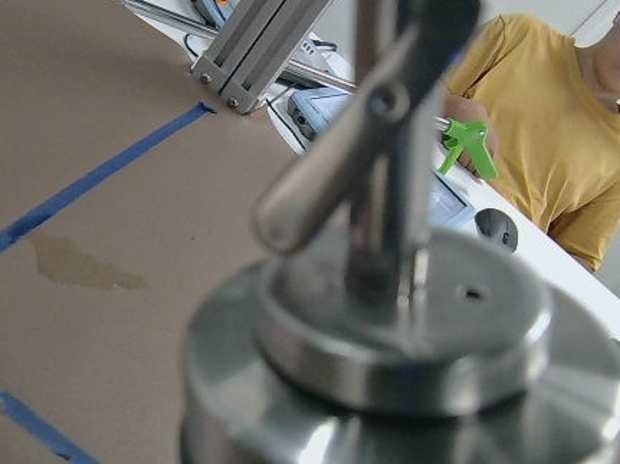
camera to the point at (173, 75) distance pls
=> around 59.2 centimeters
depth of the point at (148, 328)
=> around 37.5 centimeters
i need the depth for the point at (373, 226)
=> around 12.4 centimeters
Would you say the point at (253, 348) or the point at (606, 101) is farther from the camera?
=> the point at (606, 101)
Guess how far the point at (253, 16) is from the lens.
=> around 56.8 centimeters
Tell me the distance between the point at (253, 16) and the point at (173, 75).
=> around 8.9 centimeters
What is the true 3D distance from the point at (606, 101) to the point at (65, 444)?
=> around 141.5 centimeters
